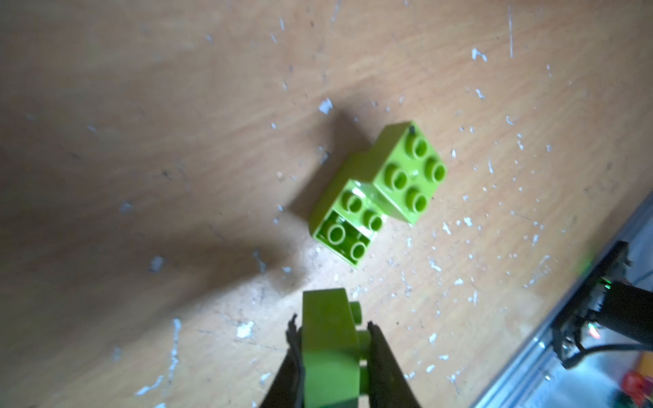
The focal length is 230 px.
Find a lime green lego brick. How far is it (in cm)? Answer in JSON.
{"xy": [332, 337], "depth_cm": 7.7}
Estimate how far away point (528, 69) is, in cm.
18.4
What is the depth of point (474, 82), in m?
0.160
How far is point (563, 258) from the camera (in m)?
0.277
